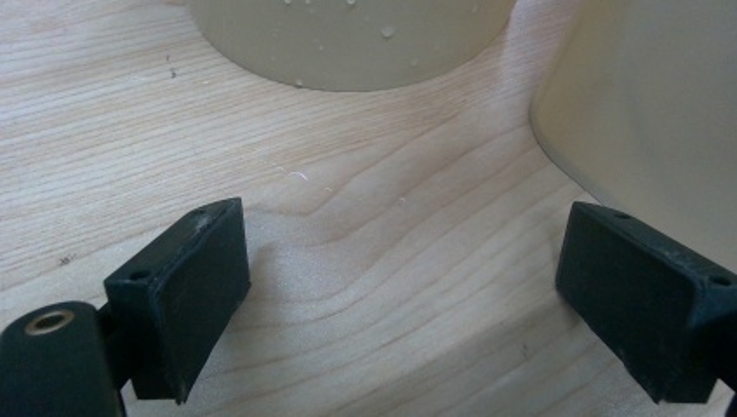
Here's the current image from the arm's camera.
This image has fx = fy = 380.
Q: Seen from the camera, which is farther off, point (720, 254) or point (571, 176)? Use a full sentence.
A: Comparing point (571, 176) and point (720, 254), the more distant object is point (571, 176).
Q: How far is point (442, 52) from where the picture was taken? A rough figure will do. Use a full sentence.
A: Point (442, 52) is at a depth of 5 inches.
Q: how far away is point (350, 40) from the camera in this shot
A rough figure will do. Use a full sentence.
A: In this image, the depth of point (350, 40) is roughly 5 inches.
